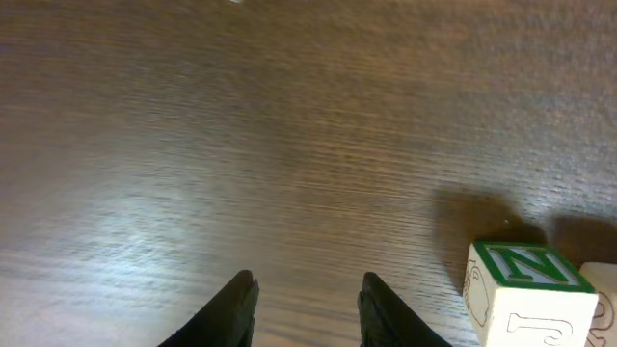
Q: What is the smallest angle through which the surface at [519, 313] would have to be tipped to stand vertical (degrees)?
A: 87
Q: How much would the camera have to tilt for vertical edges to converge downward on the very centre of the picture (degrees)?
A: 21
